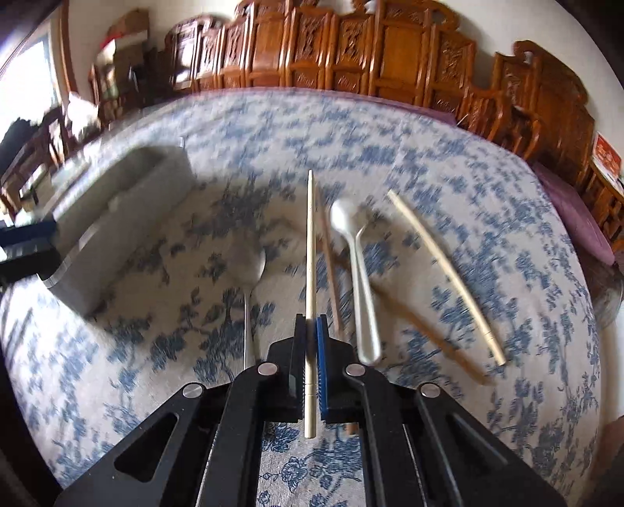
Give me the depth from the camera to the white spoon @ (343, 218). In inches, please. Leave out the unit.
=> 7.4
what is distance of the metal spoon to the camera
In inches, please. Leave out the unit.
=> 7.1
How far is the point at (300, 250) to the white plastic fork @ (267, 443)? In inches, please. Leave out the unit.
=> No white plastic fork in this image
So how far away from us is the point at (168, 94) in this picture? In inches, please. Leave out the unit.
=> 48.7
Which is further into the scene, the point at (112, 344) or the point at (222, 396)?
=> point at (112, 344)
